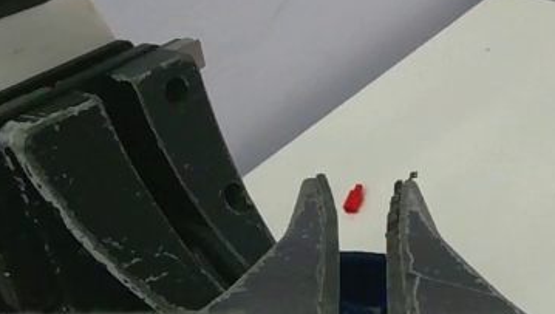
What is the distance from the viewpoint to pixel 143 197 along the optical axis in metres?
0.16

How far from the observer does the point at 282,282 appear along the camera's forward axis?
0.09 metres

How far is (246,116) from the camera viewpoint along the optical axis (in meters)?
0.84

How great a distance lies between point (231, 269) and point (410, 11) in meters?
0.78

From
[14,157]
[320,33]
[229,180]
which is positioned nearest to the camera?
[14,157]

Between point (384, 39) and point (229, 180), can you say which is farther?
point (384, 39)

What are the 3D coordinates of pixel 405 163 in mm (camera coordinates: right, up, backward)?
(141, -6, -719)

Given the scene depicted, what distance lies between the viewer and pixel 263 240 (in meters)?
0.18

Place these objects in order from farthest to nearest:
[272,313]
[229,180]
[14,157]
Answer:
[229,180] > [14,157] > [272,313]

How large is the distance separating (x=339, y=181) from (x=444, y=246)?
64.7 cm

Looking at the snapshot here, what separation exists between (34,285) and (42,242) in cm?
1.1

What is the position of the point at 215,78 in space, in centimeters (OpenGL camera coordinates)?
(-6.9, 9.4, -80.5)

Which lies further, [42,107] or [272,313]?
[42,107]

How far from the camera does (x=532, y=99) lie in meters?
0.70

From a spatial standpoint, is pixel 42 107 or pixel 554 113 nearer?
pixel 42 107

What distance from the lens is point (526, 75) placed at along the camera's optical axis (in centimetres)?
73.4

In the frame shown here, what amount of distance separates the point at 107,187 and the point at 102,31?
4.6cm

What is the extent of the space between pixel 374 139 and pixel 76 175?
63.6 cm

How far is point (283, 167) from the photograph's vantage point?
2.666ft

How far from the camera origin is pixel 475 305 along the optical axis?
7.9cm

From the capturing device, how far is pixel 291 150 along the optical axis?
83.1 centimetres

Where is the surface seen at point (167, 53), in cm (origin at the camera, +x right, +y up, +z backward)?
(-2.8, 2.7, -17.9)

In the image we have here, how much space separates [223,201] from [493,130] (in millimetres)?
570
